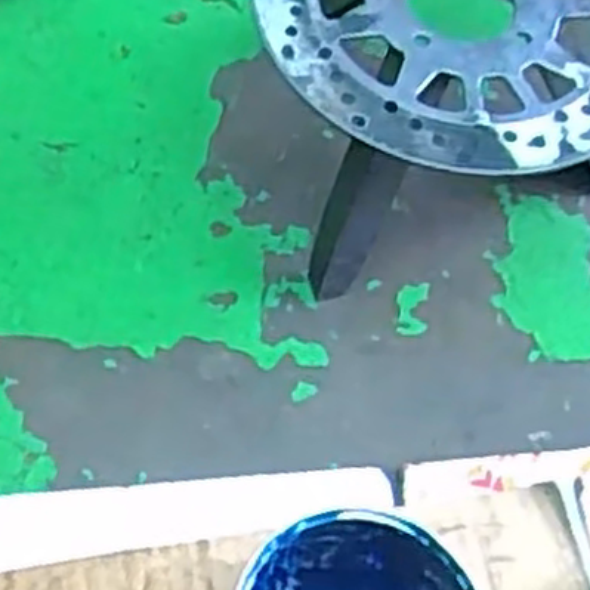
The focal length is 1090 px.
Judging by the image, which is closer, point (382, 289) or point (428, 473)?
point (428, 473)

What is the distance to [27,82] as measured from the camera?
2.220ft

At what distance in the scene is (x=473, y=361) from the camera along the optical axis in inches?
24.00

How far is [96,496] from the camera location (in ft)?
1.76

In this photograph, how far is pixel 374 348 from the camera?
1.983 ft

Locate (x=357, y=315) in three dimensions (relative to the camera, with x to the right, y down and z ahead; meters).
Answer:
(0.034, 0.011, 0.614)

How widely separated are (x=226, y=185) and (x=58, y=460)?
196mm

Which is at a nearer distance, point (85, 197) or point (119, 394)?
point (119, 394)

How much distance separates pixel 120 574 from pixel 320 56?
267 mm

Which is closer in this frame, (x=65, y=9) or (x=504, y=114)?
(x=504, y=114)

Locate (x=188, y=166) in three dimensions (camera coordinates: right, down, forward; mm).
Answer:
(-64, -78, 656)

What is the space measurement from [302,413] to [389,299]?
88 mm

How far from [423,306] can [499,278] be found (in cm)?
5.2

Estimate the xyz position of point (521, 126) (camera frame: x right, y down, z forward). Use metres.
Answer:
(0.108, -0.081, 0.527)

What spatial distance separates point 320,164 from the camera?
661 millimetres

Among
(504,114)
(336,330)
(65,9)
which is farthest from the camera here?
(65,9)

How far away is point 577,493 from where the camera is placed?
1.870ft

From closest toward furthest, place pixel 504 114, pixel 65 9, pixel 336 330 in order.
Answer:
pixel 504 114
pixel 336 330
pixel 65 9

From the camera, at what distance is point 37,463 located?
54.9 centimetres

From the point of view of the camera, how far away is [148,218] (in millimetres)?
636

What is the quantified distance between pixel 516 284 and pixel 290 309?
13.3 cm

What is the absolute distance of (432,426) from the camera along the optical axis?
580mm

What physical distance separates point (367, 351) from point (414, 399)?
0.123ft
